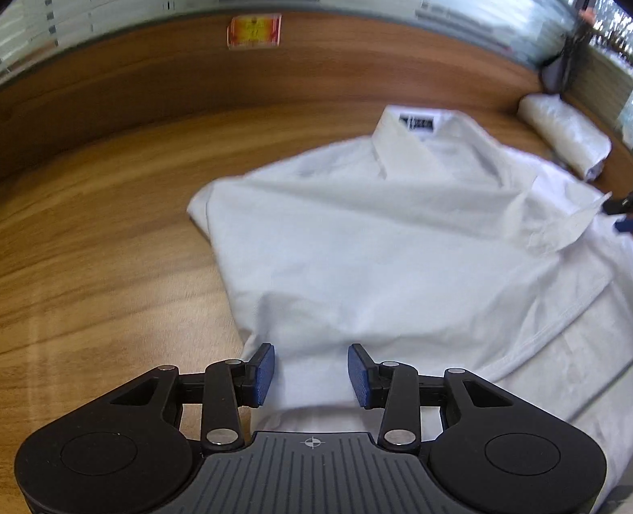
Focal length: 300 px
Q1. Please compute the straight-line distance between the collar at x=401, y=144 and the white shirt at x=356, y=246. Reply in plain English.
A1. About 12.6 centimeters, straight-line.

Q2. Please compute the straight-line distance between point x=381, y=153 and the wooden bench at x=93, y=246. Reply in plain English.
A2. About 26.5 centimeters, straight-line.

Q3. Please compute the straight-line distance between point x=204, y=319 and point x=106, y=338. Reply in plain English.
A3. About 7.1 centimeters, straight-line.

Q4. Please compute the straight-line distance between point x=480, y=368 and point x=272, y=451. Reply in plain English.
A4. About 14.6 centimeters, straight-line.

